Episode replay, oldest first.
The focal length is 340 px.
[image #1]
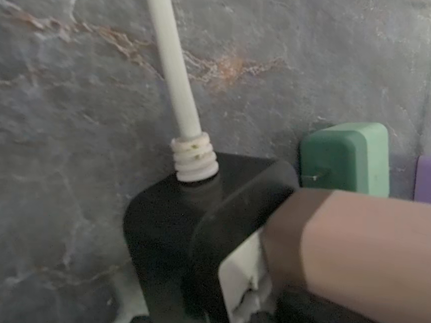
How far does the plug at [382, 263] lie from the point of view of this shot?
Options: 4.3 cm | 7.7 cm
7.7 cm
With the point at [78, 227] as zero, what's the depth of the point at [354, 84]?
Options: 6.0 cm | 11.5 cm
11.5 cm
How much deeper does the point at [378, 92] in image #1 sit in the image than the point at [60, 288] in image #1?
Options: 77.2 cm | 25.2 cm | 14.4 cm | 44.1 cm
14.4 cm
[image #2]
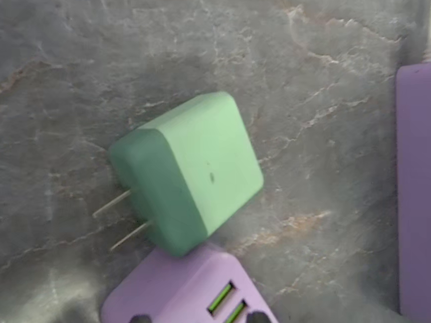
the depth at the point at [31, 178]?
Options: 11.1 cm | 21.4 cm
11.1 cm
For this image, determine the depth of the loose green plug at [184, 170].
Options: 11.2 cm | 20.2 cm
11.2 cm
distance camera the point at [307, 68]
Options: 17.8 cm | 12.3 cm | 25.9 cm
17.8 cm
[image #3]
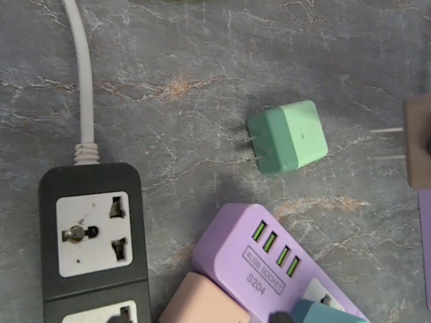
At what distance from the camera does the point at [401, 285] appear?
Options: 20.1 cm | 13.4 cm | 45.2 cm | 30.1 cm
30.1 cm
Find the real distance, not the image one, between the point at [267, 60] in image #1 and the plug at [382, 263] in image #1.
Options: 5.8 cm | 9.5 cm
9.5 cm
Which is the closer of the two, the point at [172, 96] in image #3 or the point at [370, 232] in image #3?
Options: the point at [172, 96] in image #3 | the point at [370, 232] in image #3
the point at [172, 96] in image #3
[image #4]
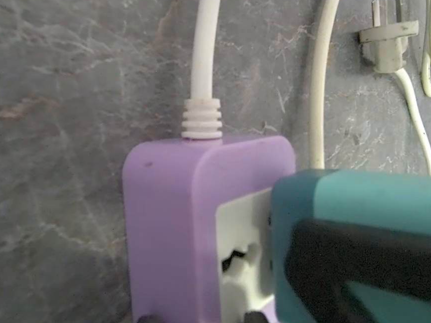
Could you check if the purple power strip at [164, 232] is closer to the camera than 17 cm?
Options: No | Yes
Yes
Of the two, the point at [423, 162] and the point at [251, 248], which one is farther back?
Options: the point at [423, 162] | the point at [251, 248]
the point at [423, 162]
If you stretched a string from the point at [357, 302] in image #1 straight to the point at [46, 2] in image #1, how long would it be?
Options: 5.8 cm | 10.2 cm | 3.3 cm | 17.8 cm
10.2 cm
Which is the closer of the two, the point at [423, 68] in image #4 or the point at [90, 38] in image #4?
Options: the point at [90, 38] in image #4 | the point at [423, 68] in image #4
the point at [90, 38] in image #4
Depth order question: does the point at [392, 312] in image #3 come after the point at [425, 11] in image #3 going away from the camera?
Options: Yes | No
No
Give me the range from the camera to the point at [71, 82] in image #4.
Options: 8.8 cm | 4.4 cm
8.8 cm
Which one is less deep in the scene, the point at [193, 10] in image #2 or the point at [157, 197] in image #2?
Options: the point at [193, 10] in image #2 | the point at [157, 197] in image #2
the point at [157, 197] in image #2
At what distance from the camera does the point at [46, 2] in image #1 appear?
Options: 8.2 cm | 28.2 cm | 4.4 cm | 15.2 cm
8.2 cm
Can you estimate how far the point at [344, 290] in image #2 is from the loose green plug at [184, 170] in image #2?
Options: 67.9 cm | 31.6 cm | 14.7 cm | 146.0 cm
14.7 cm
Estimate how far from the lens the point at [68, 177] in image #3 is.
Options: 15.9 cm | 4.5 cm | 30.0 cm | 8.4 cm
15.9 cm
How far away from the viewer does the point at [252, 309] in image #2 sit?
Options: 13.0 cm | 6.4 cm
13.0 cm
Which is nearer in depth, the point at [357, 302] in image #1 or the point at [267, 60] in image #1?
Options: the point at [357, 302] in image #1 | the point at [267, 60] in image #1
the point at [357, 302] in image #1
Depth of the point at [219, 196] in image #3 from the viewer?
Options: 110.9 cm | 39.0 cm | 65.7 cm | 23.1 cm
23.1 cm
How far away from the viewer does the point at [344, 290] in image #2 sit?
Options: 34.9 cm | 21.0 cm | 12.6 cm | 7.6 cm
21.0 cm
